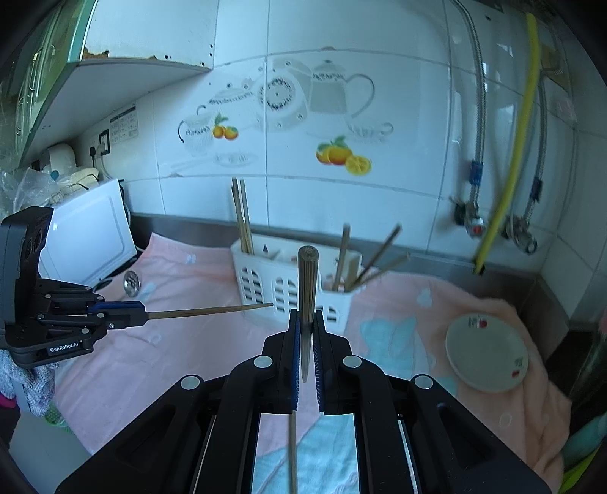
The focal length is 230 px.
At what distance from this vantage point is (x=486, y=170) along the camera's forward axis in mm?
298

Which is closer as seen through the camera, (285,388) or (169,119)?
(285,388)

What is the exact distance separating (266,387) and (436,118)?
425 millimetres

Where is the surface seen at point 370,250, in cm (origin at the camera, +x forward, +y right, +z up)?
(42.8, 12.8, 1.5)

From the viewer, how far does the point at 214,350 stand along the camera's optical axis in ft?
1.139

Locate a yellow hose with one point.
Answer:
(511,167)

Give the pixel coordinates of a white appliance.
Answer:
[87,235]

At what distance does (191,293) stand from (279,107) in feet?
1.361

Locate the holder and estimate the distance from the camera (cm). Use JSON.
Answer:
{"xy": [291, 281], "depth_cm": 32.8}

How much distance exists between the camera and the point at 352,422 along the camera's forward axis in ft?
0.816

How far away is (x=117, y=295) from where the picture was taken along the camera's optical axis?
425 millimetres

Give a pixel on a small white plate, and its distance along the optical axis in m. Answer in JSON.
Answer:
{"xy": [487, 359], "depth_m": 0.291}

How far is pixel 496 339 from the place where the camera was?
314 mm

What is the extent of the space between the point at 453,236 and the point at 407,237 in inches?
3.74

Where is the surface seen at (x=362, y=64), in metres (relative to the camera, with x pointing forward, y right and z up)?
(0.280, 0.099, 0.325)

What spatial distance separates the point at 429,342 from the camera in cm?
35.9

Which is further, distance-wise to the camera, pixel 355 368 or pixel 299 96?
pixel 299 96

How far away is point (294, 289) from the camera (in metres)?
0.335

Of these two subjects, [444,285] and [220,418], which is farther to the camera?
[444,285]

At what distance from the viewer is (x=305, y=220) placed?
1.519 feet

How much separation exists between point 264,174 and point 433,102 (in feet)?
1.132
